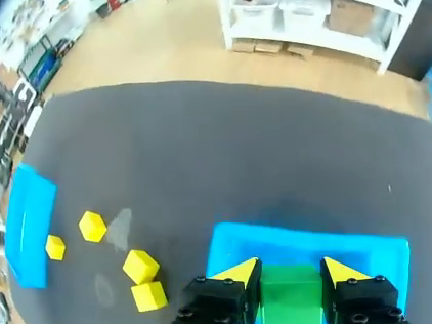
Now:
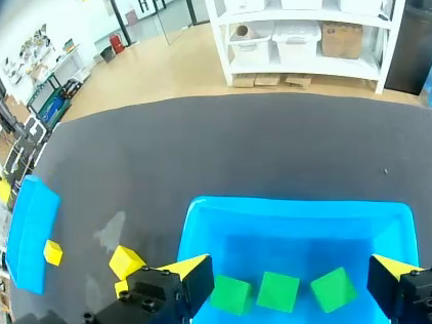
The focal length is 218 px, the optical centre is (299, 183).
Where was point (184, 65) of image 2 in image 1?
[183, 24]
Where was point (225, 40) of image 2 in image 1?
[229, 3]
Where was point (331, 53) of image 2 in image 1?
[337, 28]
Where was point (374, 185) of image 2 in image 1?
[375, 199]
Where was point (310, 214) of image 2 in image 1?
[326, 244]
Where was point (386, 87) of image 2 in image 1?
[389, 69]
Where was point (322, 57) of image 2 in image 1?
[328, 31]
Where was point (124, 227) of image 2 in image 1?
[132, 225]
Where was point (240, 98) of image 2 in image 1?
[248, 89]
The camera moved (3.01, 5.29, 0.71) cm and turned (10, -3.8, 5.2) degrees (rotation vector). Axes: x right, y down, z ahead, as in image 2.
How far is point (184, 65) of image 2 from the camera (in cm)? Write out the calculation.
In image 1: (183, 24)
Lens distortion: too large to triangulate
Depth: about 167.2 cm
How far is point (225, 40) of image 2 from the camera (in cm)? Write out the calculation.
In image 1: (229, 3)
Lens distortion: too large to triangulate
Depth: about 115.4 cm
